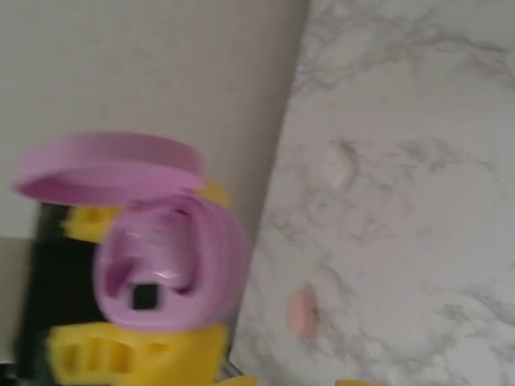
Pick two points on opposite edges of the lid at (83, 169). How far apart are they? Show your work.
True span ≈ 5.0 cm
Edges: (17, 169), (202, 169)
Span in pixels = 202 − 17 = 185 px
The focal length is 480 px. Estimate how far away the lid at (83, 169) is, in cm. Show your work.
Distance = focal length × true span ÷ span in pixels = 480 × 5.0 ÷ 185 = 13.0 cm
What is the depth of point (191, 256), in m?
0.131
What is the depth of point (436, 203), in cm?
48.8
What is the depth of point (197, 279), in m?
0.130
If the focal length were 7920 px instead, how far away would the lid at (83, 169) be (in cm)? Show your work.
Distance = focal length × true span ÷ span in pixels = 7920 × 5.0 ÷ 185 = 214.1 cm
